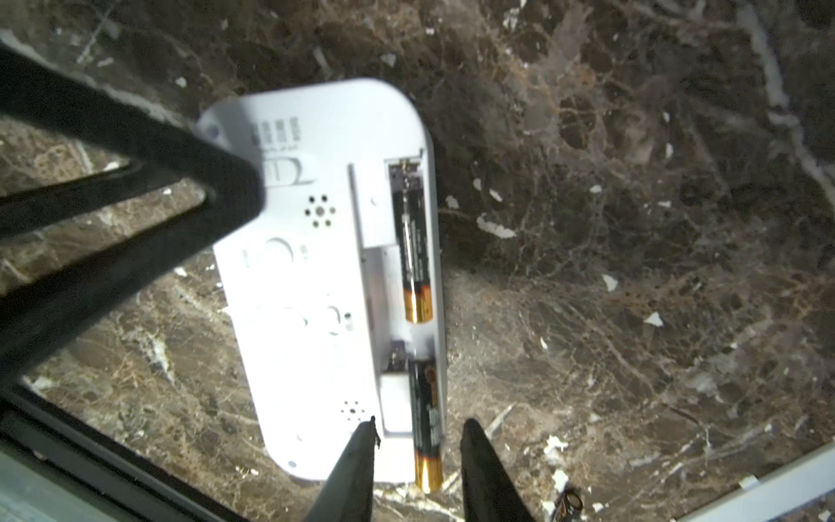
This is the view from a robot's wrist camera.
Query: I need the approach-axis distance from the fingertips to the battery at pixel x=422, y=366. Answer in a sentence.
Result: Projected onto the approach axis, the distance from the fingertips to the battery at pixel x=422, y=366 comes to 1.7 cm.
